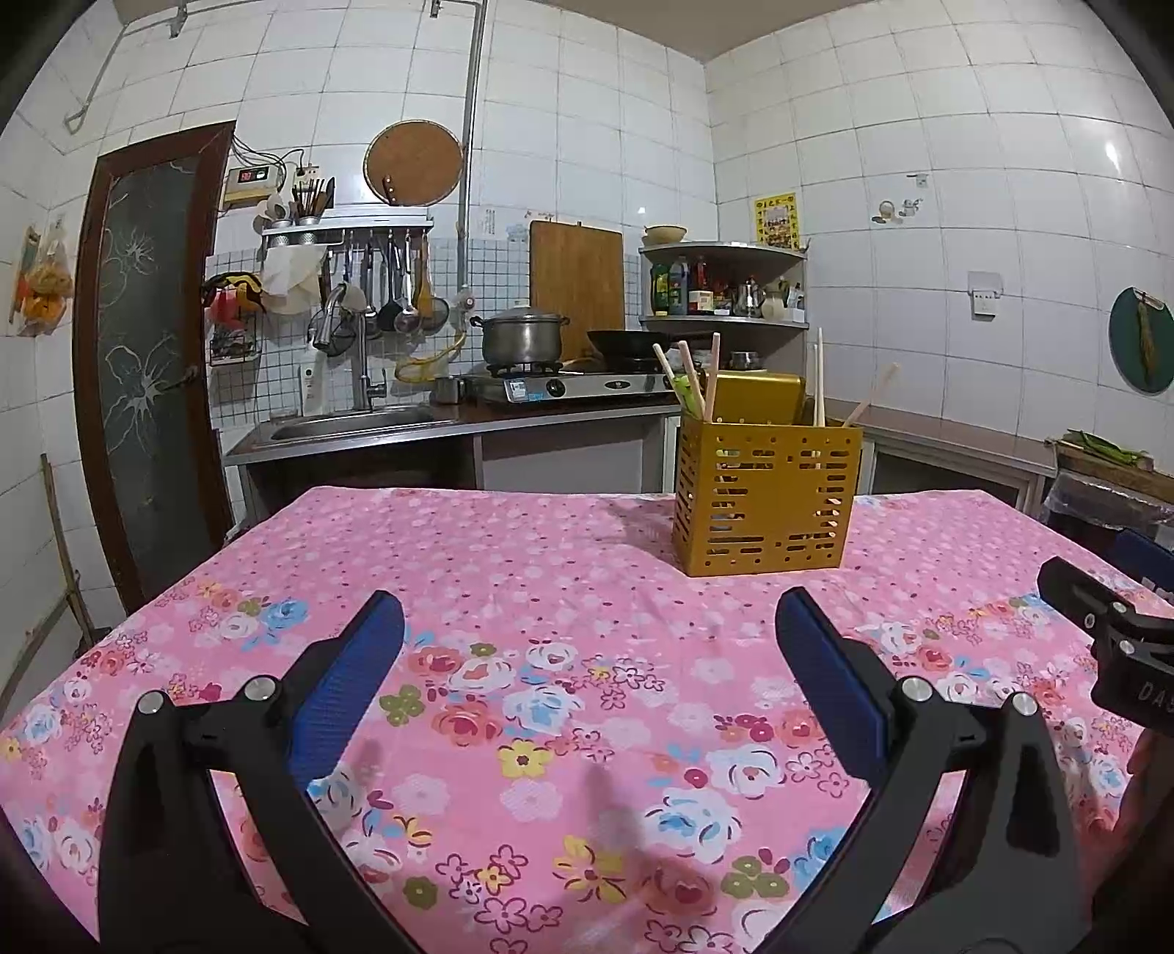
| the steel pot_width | 23.6 centimeters |
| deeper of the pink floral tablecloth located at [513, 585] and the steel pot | the steel pot |
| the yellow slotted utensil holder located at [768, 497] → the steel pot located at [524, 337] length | 106.5 centimeters |
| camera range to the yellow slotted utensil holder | 35.0 centimeters |
